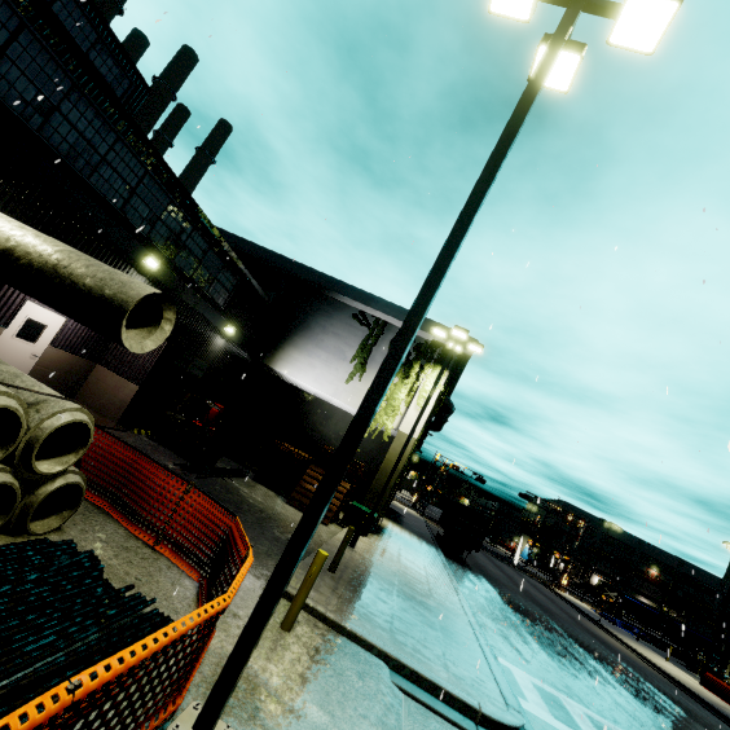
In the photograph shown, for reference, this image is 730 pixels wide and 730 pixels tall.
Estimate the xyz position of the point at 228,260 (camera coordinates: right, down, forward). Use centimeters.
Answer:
(-543, -413, 1660)

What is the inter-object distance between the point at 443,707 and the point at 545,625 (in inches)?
699

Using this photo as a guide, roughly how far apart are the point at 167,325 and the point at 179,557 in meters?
3.95

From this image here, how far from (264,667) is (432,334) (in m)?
17.1

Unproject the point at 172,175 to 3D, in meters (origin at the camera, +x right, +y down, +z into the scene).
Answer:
(-5.63, -5.54, 12.27)

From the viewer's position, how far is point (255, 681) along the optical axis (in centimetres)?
508

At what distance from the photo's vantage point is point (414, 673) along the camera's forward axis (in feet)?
24.0

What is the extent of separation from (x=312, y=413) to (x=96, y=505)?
18.0 m

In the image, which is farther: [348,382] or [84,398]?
[348,382]

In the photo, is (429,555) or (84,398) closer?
(84,398)

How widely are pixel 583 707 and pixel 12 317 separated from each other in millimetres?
19381

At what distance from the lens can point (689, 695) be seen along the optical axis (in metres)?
22.6

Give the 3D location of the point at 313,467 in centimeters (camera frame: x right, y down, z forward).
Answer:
(-221, 450, 1789)

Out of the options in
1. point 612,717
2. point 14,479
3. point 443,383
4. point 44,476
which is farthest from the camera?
point 443,383

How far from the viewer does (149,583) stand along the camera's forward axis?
19.8 feet

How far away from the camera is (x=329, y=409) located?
2550cm

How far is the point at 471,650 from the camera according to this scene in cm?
1011

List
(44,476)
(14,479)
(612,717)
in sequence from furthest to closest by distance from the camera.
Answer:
(612,717) > (44,476) > (14,479)

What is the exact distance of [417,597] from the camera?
12381mm

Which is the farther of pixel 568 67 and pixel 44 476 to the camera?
pixel 568 67

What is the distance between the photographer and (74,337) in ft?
46.1

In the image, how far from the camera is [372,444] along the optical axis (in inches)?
971

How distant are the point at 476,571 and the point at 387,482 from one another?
15522mm
